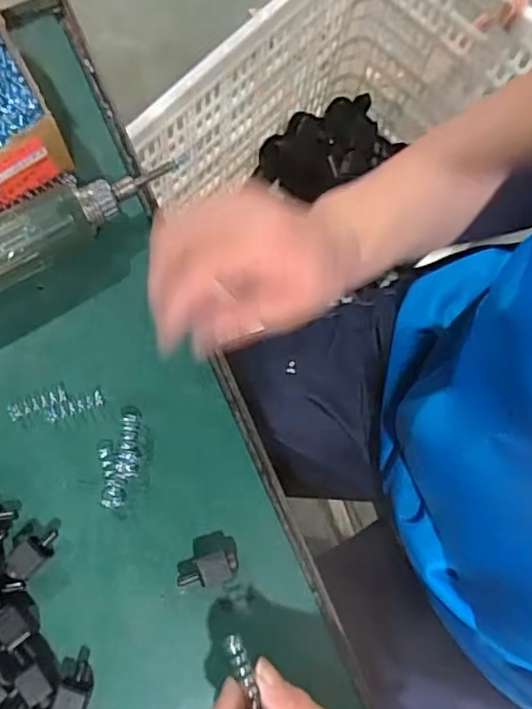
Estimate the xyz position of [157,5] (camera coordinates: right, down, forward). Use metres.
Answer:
(-0.301, -0.908, 1.691)

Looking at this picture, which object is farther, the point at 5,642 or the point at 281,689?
the point at 5,642

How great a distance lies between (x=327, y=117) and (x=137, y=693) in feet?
4.013

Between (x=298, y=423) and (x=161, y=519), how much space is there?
0.171 metres

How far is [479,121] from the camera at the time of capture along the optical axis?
0.389m

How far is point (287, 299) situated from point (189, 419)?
0.111 meters

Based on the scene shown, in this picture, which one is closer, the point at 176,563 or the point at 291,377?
the point at 176,563

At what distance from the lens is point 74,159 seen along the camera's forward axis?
17.08 inches

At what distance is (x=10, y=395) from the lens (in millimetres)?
384

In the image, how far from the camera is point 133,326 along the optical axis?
407 millimetres

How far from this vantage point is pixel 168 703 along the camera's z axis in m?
0.341

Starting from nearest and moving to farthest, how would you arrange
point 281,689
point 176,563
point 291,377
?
point 281,689, point 176,563, point 291,377

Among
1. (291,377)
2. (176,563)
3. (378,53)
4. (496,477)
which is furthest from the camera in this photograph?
(378,53)

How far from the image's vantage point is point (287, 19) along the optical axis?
3.349ft

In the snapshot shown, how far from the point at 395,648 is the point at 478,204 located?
332 millimetres

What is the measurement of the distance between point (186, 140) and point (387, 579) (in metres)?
0.777

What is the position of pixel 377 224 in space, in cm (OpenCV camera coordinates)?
(6.2, -7.3, 37.2)

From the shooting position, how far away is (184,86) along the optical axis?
91.9 cm

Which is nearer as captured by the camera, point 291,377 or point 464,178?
point 464,178

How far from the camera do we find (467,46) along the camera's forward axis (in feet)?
3.644

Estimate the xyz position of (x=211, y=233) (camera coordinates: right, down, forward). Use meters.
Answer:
(-0.029, -0.057, 0.301)

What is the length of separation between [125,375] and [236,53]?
2.371ft

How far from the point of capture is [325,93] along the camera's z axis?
1.332 meters
